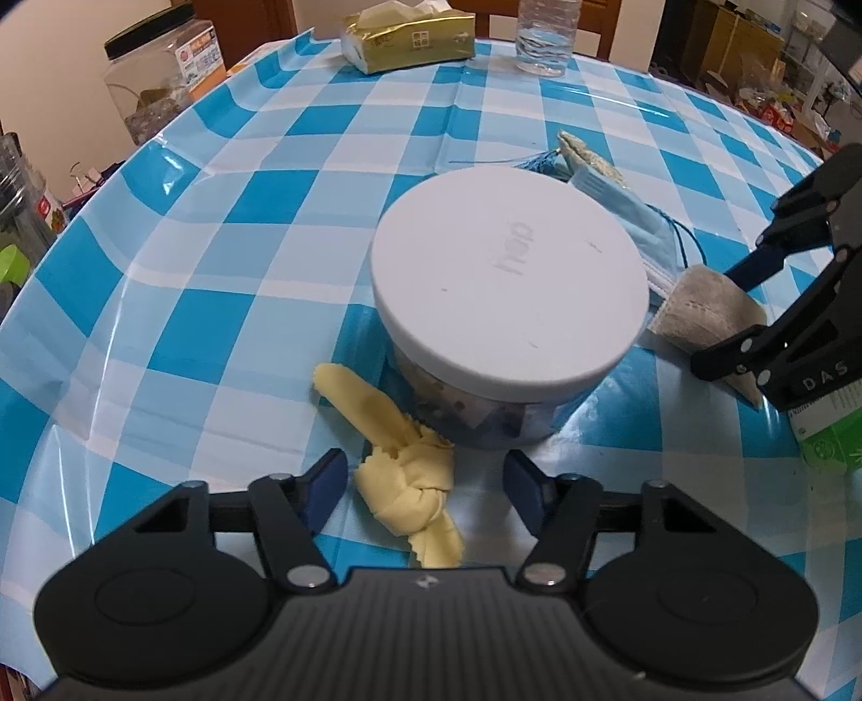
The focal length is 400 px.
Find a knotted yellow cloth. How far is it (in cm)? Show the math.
Position in the image: (401, 475)
Edges: (354, 479), (447, 440)
Apparent span = sqrt((447 - 354)**2 + (479 - 440)**2) = 101 px
True span ~ 3.9 cm
Depth = focal length * true span / apparent span = 400 * 3.9 / 101 = 15.4 cm
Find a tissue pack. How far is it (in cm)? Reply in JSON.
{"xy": [409, 42], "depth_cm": 32.7}
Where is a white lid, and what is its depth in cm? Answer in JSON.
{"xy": [509, 281], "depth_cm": 12.3}
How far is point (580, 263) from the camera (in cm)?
12.7
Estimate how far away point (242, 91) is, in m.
0.32
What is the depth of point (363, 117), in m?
0.30
